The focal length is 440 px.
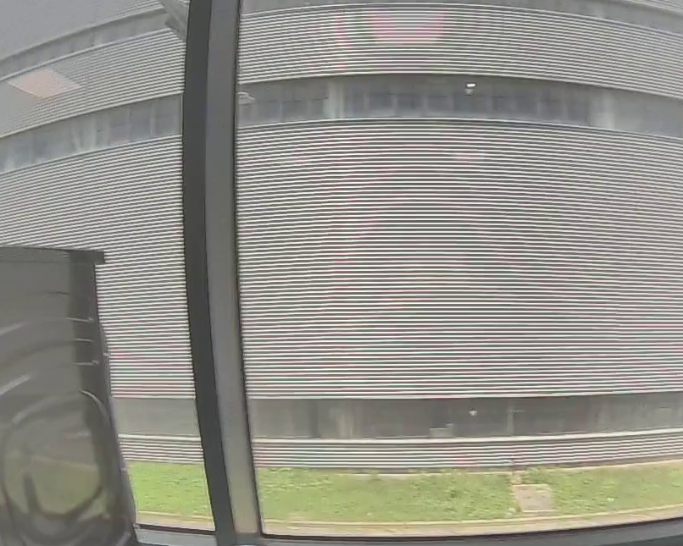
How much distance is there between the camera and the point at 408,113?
102.5cm

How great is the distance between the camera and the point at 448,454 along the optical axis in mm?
1031

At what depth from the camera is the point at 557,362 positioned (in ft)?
3.274

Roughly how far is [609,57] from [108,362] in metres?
1.367

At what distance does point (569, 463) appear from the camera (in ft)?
3.265

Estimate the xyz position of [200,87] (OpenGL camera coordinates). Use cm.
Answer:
(-31.7, 42.1, -96.3)

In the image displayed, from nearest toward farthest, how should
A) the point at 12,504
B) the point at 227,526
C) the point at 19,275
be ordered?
the point at 12,504, the point at 19,275, the point at 227,526

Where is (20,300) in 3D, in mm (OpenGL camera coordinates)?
(-516, -25, -631)

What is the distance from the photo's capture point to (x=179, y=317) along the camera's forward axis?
1100mm

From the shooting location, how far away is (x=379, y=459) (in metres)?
1.052

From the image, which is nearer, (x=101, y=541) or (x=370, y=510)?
(x=101, y=541)

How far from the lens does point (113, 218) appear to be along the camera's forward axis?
113.4 centimetres

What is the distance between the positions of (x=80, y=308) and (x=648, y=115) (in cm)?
136.7

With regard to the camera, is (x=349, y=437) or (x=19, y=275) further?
(x=349, y=437)

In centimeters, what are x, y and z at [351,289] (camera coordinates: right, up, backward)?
(2.3, -3.9, -104.9)

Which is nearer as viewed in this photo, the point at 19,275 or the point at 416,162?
the point at 19,275

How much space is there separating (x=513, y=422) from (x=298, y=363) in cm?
56.5

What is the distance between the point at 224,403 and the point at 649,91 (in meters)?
1.315

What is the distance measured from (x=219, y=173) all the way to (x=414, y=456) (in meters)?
0.838

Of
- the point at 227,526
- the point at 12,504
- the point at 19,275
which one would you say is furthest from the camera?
the point at 227,526

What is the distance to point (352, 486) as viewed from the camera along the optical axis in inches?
41.94

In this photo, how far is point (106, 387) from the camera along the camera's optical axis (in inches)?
32.65

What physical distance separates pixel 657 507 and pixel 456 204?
1054mm
